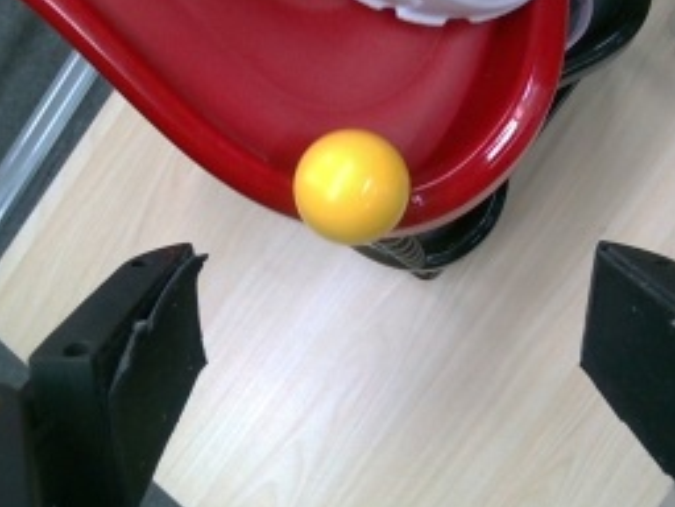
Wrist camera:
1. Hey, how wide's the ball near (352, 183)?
approx. 3.1 cm
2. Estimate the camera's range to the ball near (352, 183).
approx. 14.7 cm
